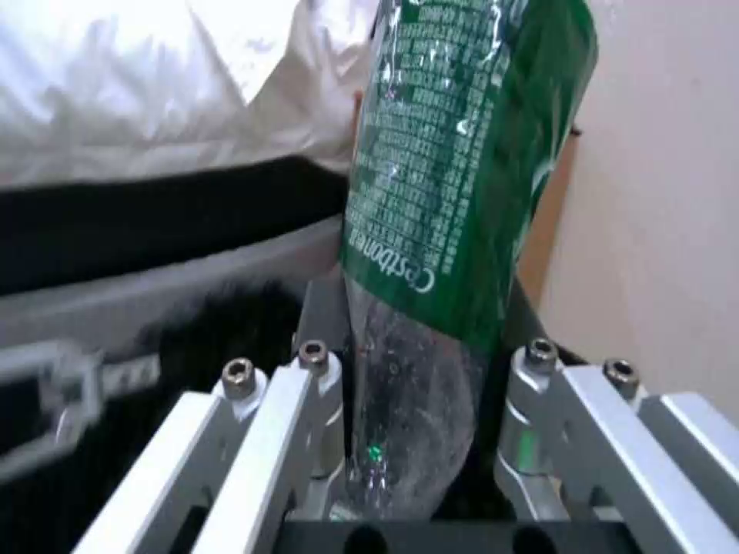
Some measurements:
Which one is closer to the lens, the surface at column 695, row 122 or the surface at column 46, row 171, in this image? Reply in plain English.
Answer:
The surface at column 46, row 171.
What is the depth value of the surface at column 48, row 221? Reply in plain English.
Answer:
Maybe 56.0 cm.
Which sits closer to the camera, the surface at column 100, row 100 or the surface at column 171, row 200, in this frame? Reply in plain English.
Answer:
Pretty sure it's the surface at column 100, row 100.
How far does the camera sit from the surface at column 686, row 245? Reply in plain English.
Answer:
It's 73.3 cm away.
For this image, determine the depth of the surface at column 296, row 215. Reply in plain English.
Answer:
It's roughly 88.0 cm from the lens.
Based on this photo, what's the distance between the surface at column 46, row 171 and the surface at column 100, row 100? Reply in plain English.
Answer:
Around 10.6 cm, point to point.
